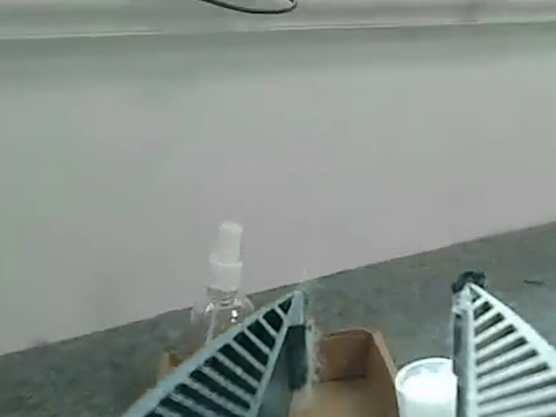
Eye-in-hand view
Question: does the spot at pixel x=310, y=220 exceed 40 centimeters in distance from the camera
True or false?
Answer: True.

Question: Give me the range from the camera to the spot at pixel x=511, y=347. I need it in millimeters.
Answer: 102 millimeters.

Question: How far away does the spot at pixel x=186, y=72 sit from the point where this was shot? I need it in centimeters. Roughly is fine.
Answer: 47 centimeters.

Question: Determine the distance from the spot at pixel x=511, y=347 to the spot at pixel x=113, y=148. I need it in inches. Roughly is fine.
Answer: 16 inches.

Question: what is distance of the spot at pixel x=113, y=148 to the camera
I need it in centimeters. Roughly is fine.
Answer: 47 centimeters.

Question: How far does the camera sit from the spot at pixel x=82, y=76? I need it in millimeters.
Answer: 445 millimeters.

